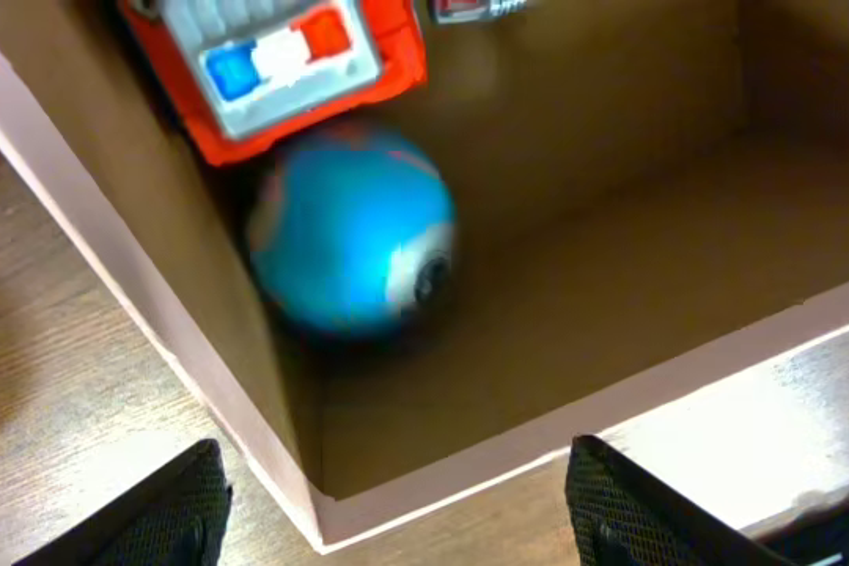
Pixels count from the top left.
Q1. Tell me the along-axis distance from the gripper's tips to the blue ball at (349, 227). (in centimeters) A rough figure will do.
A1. 5 cm forward.

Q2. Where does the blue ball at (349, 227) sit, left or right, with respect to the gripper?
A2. Easy: left.

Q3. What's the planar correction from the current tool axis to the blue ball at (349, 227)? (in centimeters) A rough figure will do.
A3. Move 1 cm left and 3 cm up.

